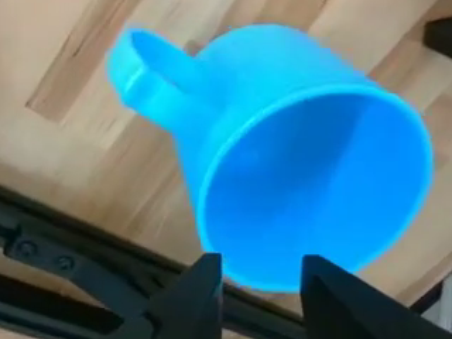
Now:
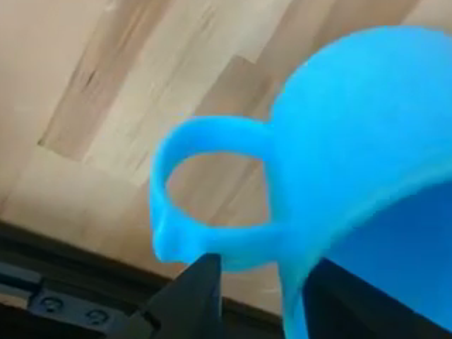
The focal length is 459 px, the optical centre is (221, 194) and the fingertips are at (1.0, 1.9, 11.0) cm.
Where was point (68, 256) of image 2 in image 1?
[40, 211]
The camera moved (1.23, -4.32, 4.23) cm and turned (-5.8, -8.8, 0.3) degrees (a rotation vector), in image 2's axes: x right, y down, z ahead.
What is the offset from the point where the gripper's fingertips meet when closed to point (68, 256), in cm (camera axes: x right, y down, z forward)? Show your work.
In image 1: (40, 211)
Lens distortion: small
With the camera's turn undone = (40, 211) rotated by (5.8, 8.8, -0.3) degrees = (117, 165)
Disparity in y = 165 - 256 = -91 px
Pixels from centre = 165 - 194 = -29 px
Depth = (focal length × move down - pixels from centre × move ahead) / disparity = (459 × (-4.32) - (-29) × 4.23) / (-91) = (-1982.88 - (-122.67)) / (-91) = -1860.21 / (-91) = 20.4 cm
Right of the camera = (x - centre x) × depth / focal length = (68 - 221) × 20.4 / 459 = -6.8 cm
Down from the camera = (y - centre y) × depth / focal length = (256 - 194) × 20.4 / 459 = 2.8 cm
Offset = (right, down, depth) - fingertips = (-6.8, 2.8, 20.4) - (1.0, 1.9, 11.0) = (-7.8, 0.9, 9.4) cm
Between the fingers? no
